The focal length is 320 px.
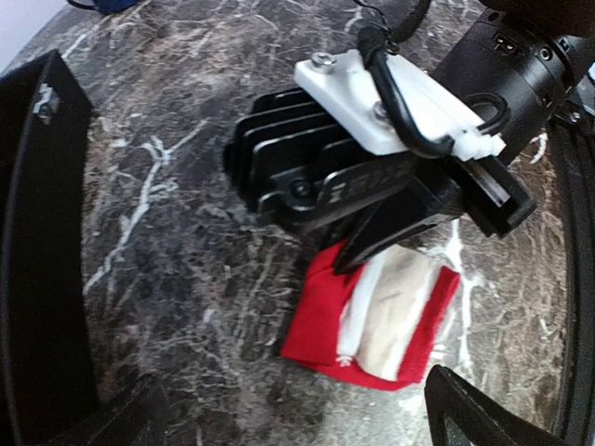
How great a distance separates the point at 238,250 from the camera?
197 millimetres

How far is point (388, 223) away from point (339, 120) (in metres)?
0.08

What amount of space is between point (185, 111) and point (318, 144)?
0.679ft

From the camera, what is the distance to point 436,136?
7.2 cm

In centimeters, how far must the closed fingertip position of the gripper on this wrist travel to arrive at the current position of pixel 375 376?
7.9

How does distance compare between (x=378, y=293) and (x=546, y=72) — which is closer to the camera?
(x=546, y=72)

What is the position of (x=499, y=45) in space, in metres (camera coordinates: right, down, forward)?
(0.093, -0.079, 0.104)

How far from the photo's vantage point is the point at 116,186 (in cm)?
21.7

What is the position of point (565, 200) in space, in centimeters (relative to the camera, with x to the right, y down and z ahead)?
(24.8, -2.2, 21.1)

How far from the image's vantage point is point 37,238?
14.5cm

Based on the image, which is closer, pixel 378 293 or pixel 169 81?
pixel 378 293

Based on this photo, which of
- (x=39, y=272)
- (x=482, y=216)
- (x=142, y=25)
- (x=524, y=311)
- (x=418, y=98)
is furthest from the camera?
(x=142, y=25)

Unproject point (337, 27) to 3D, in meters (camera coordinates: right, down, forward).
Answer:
(0.050, -0.208, 0.291)

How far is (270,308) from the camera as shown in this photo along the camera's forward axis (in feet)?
0.60

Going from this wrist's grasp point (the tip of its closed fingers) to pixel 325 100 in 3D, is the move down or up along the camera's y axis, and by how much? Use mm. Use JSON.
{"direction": "up", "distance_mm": 84}

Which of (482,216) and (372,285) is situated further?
(372,285)

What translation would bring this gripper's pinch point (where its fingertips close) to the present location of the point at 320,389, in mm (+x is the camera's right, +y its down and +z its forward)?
(15, 40, 72)

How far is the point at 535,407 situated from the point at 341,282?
0.17 metres

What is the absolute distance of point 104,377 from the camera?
164 mm

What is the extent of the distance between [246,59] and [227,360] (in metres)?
0.25

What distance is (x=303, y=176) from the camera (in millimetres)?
75

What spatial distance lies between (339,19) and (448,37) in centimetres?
12.9

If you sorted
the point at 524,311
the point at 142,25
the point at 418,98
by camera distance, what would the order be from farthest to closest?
the point at 142,25 → the point at 524,311 → the point at 418,98

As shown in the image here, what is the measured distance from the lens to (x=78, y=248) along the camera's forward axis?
0.19 metres

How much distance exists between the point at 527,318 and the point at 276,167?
21.4 cm

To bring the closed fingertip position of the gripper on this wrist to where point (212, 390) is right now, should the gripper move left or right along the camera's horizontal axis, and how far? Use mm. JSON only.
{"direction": "left", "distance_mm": 47}

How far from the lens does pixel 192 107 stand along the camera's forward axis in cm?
24.5
